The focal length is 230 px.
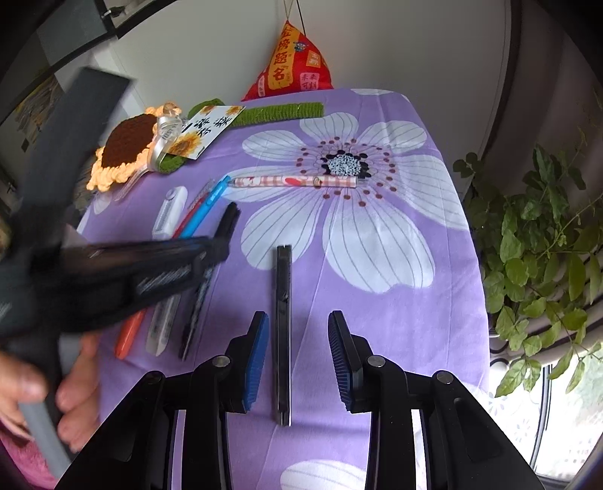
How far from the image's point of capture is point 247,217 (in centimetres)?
20.4

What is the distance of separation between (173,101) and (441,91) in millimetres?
757

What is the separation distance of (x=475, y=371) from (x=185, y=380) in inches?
6.51

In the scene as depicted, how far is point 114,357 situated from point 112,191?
12.20 inches

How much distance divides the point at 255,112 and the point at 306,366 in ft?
0.995

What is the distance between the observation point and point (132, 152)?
0.873 feet

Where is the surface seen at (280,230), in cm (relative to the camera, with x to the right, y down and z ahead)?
(-1.6, -2.2, 19.0)

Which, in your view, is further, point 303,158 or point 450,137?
point 450,137

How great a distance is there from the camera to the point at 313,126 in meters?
0.259

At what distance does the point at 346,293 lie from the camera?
155 mm

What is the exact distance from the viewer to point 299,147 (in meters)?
0.242

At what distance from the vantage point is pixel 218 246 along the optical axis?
169 millimetres

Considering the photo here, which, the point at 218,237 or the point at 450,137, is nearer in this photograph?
the point at 218,237

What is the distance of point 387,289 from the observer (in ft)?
0.493

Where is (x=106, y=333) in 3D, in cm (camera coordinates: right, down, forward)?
(-20.2, 7.9, 17.0)

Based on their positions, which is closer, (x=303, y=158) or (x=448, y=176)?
(x=448, y=176)

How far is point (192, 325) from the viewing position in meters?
0.159
